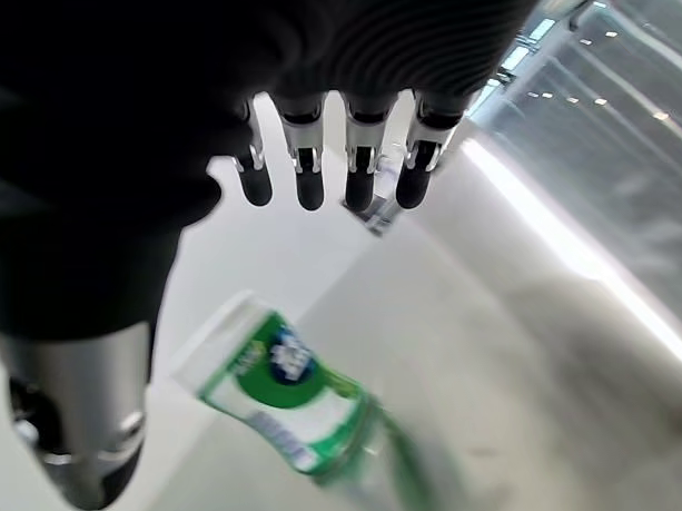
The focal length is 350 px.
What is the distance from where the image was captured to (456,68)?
8.0 centimetres

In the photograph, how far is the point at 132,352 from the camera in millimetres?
65

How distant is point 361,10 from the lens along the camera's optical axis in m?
0.07

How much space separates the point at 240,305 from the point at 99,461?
4.42 inches

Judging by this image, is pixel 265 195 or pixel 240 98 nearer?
pixel 240 98

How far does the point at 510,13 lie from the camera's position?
69 mm

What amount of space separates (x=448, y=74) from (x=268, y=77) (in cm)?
4.4

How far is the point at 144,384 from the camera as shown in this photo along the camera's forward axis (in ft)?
0.23

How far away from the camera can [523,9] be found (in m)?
0.07

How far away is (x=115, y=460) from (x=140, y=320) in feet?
0.12

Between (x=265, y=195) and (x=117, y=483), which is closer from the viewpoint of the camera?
(x=117, y=483)

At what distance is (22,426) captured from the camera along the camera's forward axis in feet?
0.20

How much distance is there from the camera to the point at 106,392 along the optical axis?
6.4 cm

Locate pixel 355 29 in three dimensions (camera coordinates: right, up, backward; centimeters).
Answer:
(0.3, 4.3, -7.0)

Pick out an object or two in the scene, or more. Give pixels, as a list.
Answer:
- can (290, 403)

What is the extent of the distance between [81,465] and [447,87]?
0.376 ft

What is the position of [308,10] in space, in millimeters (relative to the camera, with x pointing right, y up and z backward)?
(-5, 37, -55)

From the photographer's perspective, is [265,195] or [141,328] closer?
[141,328]
